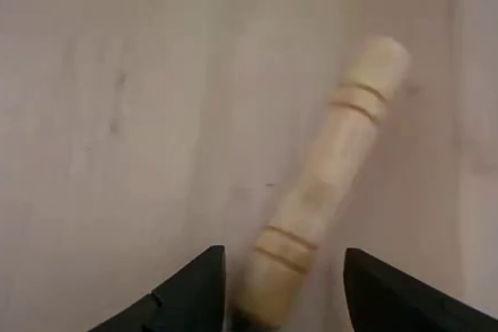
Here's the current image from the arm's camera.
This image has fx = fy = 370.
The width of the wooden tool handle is 0.6 inches.
